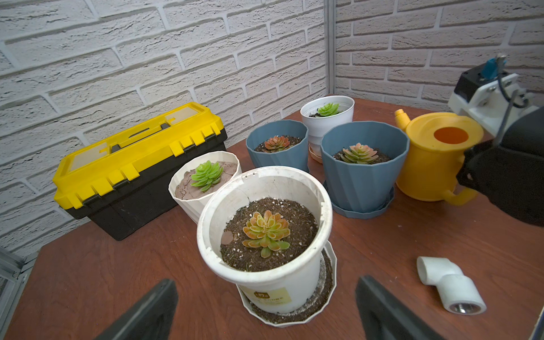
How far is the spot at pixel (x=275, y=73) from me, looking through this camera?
28.9 in
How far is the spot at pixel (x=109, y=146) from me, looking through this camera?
17.2 in
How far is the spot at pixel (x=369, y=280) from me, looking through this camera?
3.4 in
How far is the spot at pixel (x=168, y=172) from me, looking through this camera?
18.0 in
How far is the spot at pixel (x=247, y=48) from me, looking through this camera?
25.2 in
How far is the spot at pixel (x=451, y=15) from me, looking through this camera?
19.8 in
